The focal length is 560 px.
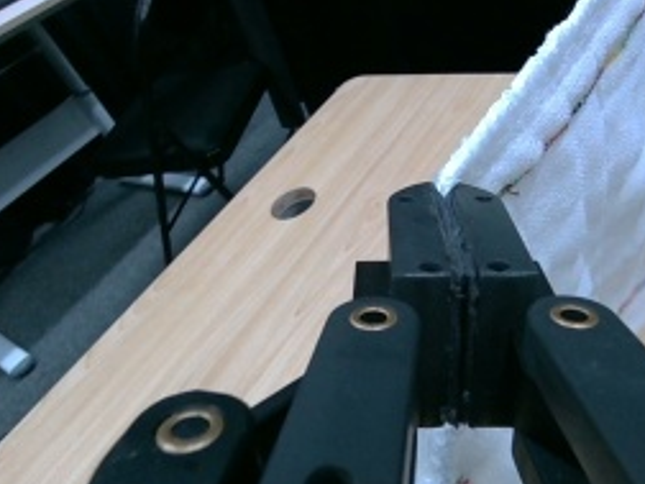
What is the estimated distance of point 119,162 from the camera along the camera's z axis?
1435 millimetres

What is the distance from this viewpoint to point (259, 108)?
87.25 inches

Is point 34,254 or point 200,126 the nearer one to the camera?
point 200,126

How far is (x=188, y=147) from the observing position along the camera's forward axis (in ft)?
4.39

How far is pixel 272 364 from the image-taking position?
43.3 cm

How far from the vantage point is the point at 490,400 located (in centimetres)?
8.6

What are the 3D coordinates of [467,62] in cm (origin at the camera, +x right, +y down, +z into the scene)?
(29.0, -35.9, 108.6)

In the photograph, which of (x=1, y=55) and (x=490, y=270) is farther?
(x=1, y=55)

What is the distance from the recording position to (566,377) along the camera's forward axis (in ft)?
0.20

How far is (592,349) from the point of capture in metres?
0.06

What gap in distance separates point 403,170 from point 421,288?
1.577 ft

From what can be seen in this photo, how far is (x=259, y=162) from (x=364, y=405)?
187.8 cm

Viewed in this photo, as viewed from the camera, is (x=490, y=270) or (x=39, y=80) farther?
(x=39, y=80)

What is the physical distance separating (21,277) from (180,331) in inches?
71.76

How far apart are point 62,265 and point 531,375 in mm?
2180

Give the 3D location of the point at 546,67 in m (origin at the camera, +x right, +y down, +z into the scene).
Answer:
(0.054, -0.042, 0.127)

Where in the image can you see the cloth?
(628, 157)

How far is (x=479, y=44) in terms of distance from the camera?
1042mm
